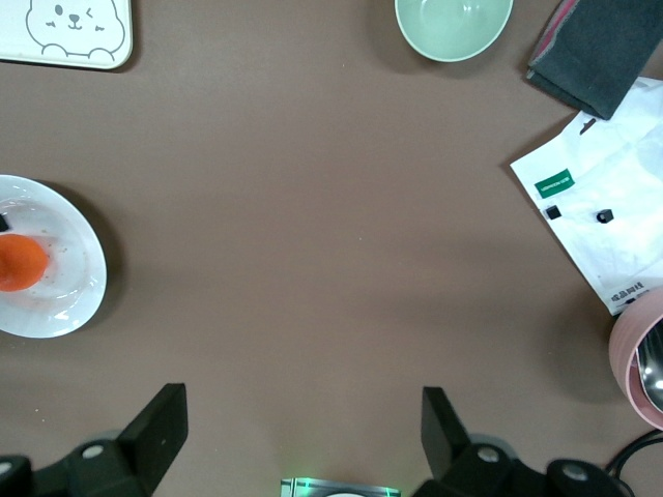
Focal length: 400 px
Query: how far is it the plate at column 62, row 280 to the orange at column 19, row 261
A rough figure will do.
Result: Roughly 7 cm.
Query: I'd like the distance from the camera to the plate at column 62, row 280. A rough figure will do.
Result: Looks like 56 cm.
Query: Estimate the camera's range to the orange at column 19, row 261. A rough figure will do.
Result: Estimated at 50 cm.
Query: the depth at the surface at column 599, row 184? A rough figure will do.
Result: The surface at column 599, row 184 sits about 50 cm away.
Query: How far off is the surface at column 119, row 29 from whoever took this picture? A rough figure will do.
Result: It's roughly 47 cm from the lens.
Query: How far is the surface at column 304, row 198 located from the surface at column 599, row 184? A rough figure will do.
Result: My estimate is 37 cm.
